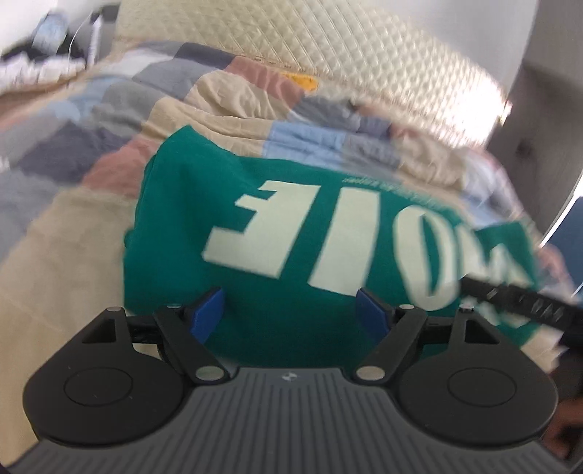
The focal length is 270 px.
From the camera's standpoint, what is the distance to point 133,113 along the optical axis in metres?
0.453

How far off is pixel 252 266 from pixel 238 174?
3.73 inches

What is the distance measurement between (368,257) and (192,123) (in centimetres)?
44.5

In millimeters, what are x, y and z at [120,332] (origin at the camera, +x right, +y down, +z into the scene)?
(-56, 33, 72)

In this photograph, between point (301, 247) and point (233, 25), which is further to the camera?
point (233, 25)

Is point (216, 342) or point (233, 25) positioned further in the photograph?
point (233, 25)

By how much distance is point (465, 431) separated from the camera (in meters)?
0.035

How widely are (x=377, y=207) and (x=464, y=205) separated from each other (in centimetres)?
60.6

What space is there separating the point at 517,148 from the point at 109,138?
1.929 metres

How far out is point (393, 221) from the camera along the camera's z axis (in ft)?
0.711

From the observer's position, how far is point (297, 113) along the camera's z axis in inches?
24.29

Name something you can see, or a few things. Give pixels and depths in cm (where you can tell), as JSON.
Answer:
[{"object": "patchwork bedcover", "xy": [55, 255]}, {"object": "green sweatshirt", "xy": [175, 219], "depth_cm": 18.4}]

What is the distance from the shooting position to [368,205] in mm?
228

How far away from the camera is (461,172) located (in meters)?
0.693

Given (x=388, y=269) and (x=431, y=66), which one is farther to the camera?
(x=431, y=66)

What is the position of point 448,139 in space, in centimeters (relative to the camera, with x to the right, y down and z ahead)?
(74.5, -43.3, 110.6)

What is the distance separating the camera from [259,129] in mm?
552

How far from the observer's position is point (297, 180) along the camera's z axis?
0.247m
